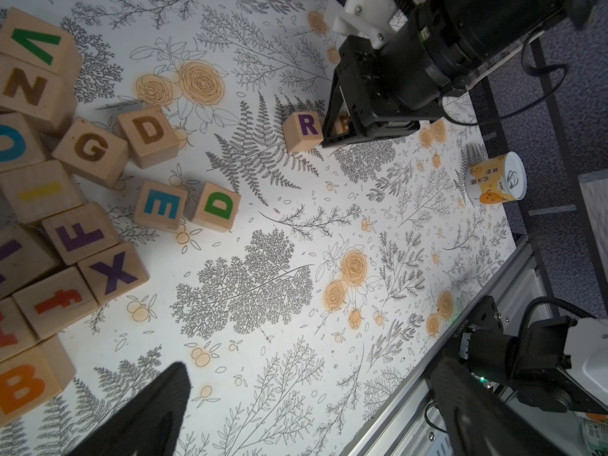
Along the camera's viewing axis, the small can @ (496,179) is 16 inches out.
Between pixel (95,208) and the floral table @ (296,276), the nearer to the camera turns out to be pixel (95,208).
The straight-line distance between the floral table @ (296,276) and pixel (424,111) is 7 inches.
From the look of it, pixel (567,216) is 19 inches from the camera.
Of pixel (598,121) and pixel (249,271), the more distant from the viewpoint is pixel (598,121).
From the lens, pixel (219,234) is about 9 inches away.
Taking depth into account, the small can @ (496,179) and pixel (219,234) are 17 inches apart.
